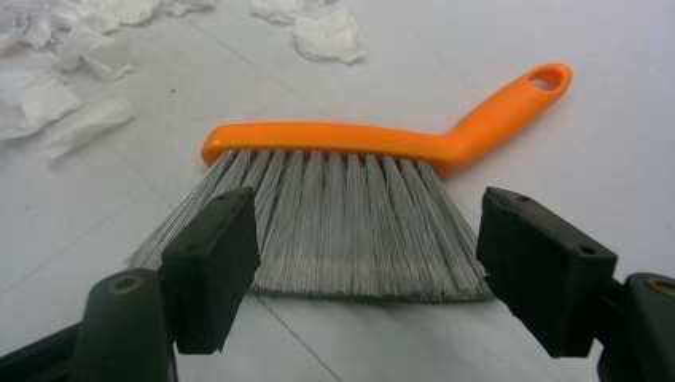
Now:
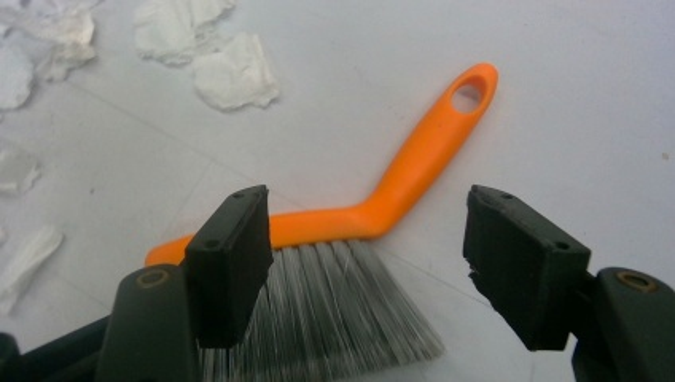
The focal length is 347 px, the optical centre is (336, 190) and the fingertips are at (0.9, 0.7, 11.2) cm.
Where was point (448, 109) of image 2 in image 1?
[525, 83]
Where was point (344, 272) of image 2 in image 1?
[409, 189]
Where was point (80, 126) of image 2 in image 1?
[181, 46]
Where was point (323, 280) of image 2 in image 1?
[385, 192]
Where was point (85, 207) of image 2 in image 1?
[161, 101]
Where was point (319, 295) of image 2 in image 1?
[378, 201]
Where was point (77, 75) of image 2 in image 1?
[192, 15]
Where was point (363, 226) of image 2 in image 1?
[440, 150]
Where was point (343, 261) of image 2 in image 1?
[409, 179]
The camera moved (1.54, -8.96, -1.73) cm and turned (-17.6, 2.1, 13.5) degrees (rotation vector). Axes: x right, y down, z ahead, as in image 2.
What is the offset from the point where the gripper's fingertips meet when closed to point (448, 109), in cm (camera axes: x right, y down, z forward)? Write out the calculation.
Match in image 1: (525, 83)
Lens distortion: small
Without the rotation = (525, 83) rotated by (17.6, -2.1, -13.5) degrees = (493, -96)
Disparity in y = -96 - 109 = -205 px
Pixels from centre = -96 - 190 = -286 px
Depth = (focal length * move down - pixels from centre * move ahead) / disparity = (347 * (-8.96) - (-286) * (-1.73)) / (-205) = (-3109.12 - 494.78) / (-205) = -3603.9 / (-205) = 17.6 cm
Right of the camera = (x - centre x) * depth / focal length = (448 - 336) * 17.6 / 347 = 5.7 cm
Down from the camera = (y - centre y) * depth / focal length = (109 - 190) * 17.6 / 347 = -4.1 cm
From the fingertips = (right, down, depth) - fingertips = (5.7, -4.1, 17.6) - (0.9, 0.7, 11.2) = (4.8, -4.8, 6.4) cm
Is that point where the fingertips would close? no
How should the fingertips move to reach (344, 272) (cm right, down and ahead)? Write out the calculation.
Match in image 1: (409, 189)
Lens distortion: small
Without the rotation = (409, 189) rotated by (17.6, -2.1, -13.5) degrees = (384, 63)
Disparity in y = 63 - 272 = -209 px
Pixels from centre = 63 - 190 = -127 px
Depth = (focal length * move down - pixels from centre * move ahead) / disparity = (347 * (-8.96) - (-127) * (-1.73)) / (-209) = (-3109.12 - 219.71) / (-209) = -3328.83 / (-209) = 15.9 cm
Right of the camera = (x - centre x) * depth / focal length = (344 - 336) * 15.9 / 347 = 0.4 cm
Down from the camera = (y - centre y) * depth / focal length = (272 - 190) * 15.9 / 347 = 3.8 cm
From the fingertips = (right, down, depth) - fingertips = (0.4, 3.8, 15.9) - (0.9, 0.7, 11.2) = (-0.5, 3.1, 4.7) cm
Is that point where the fingertips would close? no
